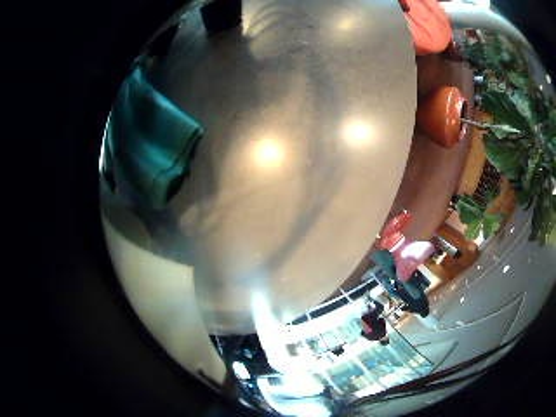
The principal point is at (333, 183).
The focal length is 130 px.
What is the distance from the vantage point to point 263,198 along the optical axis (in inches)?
2.41

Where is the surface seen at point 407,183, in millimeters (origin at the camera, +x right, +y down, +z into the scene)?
(1027, -3, 1661)

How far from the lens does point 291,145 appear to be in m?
0.058

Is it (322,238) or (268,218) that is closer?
(268,218)

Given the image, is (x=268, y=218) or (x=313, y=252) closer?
(x=268, y=218)

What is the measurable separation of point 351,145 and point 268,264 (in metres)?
0.101

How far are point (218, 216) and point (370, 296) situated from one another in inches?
154.06

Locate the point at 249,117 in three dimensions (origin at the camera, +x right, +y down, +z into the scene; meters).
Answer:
(-0.034, -0.027, 0.044)

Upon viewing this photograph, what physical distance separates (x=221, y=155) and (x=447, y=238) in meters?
6.895

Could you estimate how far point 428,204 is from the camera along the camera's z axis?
8.205ft

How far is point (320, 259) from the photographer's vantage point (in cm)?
10.5

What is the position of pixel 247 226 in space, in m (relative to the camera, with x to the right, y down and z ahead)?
(-0.048, 0.024, 0.062)

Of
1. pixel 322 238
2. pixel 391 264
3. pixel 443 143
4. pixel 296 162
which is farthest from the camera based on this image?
pixel 391 264

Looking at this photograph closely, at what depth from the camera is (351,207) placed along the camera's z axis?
95mm

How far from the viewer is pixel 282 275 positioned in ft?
0.298

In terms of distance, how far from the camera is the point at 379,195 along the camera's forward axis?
107mm

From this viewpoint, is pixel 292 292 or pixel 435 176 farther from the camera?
pixel 435 176

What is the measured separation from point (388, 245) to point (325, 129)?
142.1 centimetres

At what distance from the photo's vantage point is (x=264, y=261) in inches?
3.02

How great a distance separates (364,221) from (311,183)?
2.57 inches

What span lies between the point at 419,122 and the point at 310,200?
1.560 metres

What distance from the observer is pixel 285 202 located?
2.68 inches

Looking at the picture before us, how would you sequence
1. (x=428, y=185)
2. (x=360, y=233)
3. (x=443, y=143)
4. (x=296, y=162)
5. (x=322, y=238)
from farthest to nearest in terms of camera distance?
(x=428, y=185) → (x=443, y=143) → (x=360, y=233) → (x=322, y=238) → (x=296, y=162)
